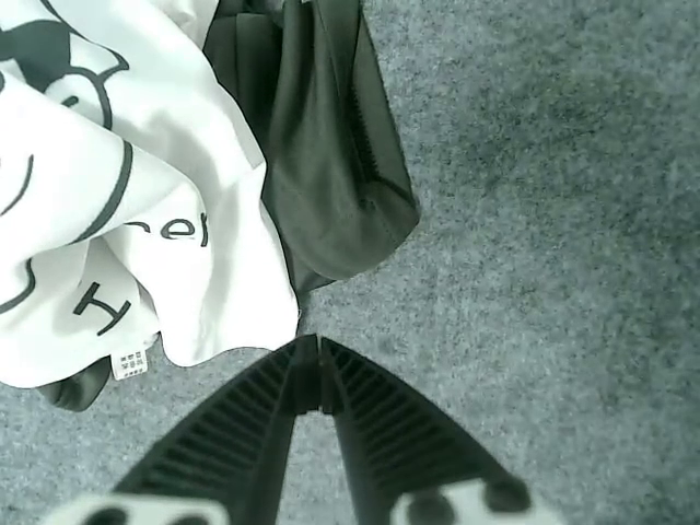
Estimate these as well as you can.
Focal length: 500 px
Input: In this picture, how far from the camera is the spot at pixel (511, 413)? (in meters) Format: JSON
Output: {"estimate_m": 0.198}
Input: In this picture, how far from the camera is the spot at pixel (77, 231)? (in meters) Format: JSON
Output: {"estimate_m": 0.124}
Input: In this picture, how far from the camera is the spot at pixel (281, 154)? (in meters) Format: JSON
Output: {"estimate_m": 0.168}
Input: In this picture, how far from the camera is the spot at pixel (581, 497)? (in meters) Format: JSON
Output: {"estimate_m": 0.205}
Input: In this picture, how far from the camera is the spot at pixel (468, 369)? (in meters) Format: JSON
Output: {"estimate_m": 0.195}
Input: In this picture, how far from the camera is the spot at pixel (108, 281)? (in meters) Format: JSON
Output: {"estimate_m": 0.152}
